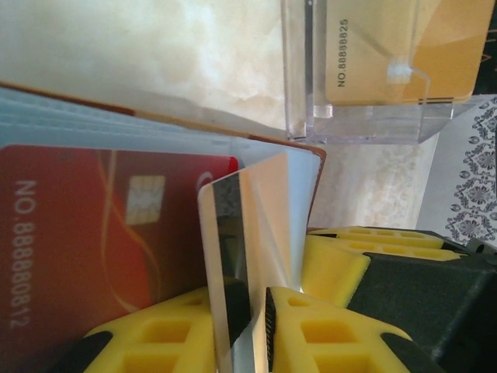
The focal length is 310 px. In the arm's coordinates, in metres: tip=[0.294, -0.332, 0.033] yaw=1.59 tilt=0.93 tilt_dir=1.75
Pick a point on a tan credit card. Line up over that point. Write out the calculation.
Tan credit card: pixel (264, 202)
Where the gripper would land: (246, 300)
Offset right in the picture ~ 0.014 m
Offset up in the picture ~ 0.027 m
Picture right, in the arm's axes = (cos(yaw), sin(yaw)) = (cos(1.59), sin(1.59)) = (-0.019, 1.000)
Picture up, in the arm's axes = (-sin(yaw), cos(yaw)) = (-1.000, -0.019)
Move = offset right * picture right + offset up * picture up = 0.014 * (-0.019, 1.000) + 0.027 * (-1.000, -0.019) = (-0.027, 0.013) m
Goal = tip + move = (0.294, -0.332) + (-0.027, 0.013) = (0.267, -0.319) m
Distance to move = sqrt((-0.027)**2 + 0.013**2) = 0.030 m
Lined up to begin with (within 0.02 m)? 0.030 >= 0.02, so no
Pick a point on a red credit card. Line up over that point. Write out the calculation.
Red credit card: pixel (85, 233)
Where the gripper would land: (246, 300)
Offset right in the picture ~ -0.037 m
Offset up in the picture ~ 0.034 m
Picture right, in the arm's axes = (cos(yaw), sin(yaw)) = (cos(1.59), sin(1.59)) = (-0.019, 1.000)
Picture up, in the arm's axes = (-sin(yaw), cos(yaw)) = (-1.000, -0.019)
Move = offset right * picture right + offset up * picture up = -0.037 * (-0.019, 1.000) + 0.034 * (-1.000, -0.019) = (-0.033, -0.038) m
Goal = tip + move = (0.294, -0.332) + (-0.033, -0.038) = (0.261, -0.370) m
Distance to move = sqrt((-0.033)**2 + (-0.038)**2) = 0.050 m
Lined up to begin with (within 0.02 m)? 0.050 >= 0.02, so no
